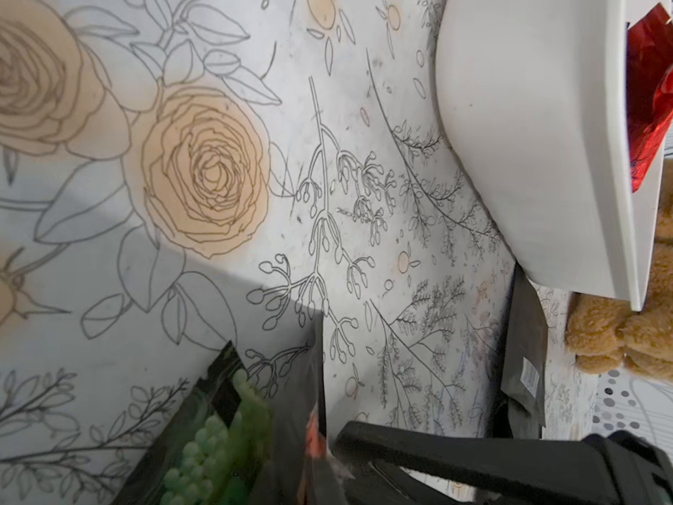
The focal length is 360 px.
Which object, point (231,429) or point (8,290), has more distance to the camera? point (231,429)
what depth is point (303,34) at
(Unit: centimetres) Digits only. 11.0
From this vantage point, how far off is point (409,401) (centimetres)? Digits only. 17.3
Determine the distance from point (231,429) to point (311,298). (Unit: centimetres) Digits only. 4.5
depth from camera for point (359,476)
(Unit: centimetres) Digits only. 13.2
